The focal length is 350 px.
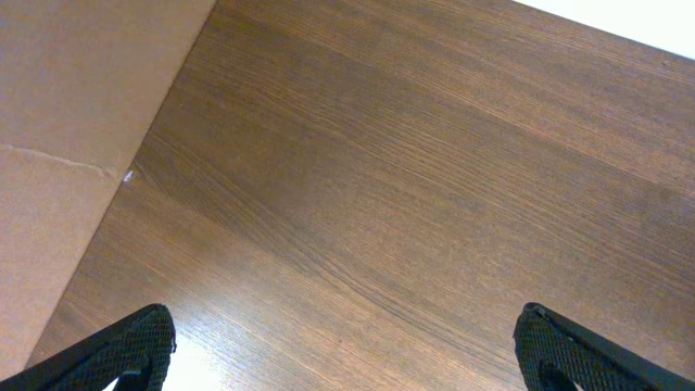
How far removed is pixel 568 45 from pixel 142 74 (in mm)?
551

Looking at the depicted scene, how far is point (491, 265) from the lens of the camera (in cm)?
40.9

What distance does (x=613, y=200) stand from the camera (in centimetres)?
39.6

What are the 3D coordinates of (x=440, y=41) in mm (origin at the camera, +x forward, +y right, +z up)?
(454, 118, 200)

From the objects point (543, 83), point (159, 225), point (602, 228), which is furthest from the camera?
point (159, 225)

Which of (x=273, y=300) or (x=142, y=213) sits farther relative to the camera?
(x=142, y=213)

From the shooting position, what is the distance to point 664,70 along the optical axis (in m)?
0.404

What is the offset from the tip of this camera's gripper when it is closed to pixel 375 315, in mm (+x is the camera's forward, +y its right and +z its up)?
(328, 33, -109)

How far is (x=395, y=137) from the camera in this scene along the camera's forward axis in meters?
0.447

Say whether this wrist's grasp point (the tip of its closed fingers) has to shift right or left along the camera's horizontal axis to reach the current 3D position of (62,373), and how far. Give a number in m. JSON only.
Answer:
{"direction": "left", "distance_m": 0.049}

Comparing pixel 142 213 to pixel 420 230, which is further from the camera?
pixel 142 213

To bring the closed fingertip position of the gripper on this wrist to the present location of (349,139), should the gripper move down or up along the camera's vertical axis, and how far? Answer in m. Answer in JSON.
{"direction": "up", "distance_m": 0.107}

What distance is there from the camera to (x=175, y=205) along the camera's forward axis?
487 millimetres

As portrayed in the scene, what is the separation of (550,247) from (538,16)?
28.5 cm

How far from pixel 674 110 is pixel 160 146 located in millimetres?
651

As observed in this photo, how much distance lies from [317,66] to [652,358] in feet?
1.691

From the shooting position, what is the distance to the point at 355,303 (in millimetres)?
429

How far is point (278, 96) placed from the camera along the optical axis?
48.2cm

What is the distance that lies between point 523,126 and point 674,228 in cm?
19.3

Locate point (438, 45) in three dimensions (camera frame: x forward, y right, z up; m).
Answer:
(0.454, 0.115, 0.196)

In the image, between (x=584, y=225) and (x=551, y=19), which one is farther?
(x=551, y=19)

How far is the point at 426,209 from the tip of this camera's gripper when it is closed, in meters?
0.348

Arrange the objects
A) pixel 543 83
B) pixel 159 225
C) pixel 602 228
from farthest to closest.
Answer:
1. pixel 159 225
2. pixel 543 83
3. pixel 602 228

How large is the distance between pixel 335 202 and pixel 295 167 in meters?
0.070

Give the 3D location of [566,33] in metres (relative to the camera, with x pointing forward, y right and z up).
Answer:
(0.429, 0.267, 0.201)

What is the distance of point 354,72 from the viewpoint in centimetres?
46.8

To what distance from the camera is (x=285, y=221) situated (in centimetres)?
45.7
